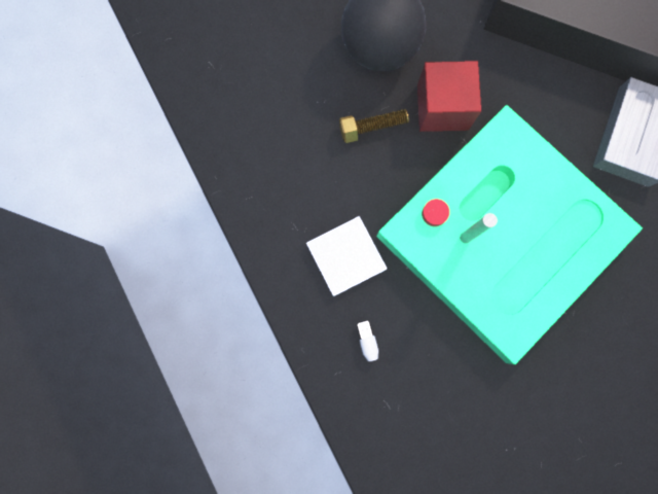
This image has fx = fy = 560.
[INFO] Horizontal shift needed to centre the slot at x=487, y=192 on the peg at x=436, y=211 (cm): 4 centimetres
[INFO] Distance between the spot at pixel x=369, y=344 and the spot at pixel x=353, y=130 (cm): 17 centimetres
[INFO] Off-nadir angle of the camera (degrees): 9°
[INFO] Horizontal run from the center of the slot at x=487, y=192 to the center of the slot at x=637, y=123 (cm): 13 centimetres
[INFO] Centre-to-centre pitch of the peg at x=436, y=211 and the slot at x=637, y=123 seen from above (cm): 18 centimetres
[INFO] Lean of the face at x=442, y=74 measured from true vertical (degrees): 90°
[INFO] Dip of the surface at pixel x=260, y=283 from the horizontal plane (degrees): 0°
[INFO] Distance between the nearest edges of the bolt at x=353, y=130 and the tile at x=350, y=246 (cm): 6 centimetres
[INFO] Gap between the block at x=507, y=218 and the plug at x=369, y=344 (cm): 5 centimetres
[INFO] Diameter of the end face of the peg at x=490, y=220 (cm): 1 centimetre
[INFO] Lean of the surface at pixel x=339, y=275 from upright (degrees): 90°
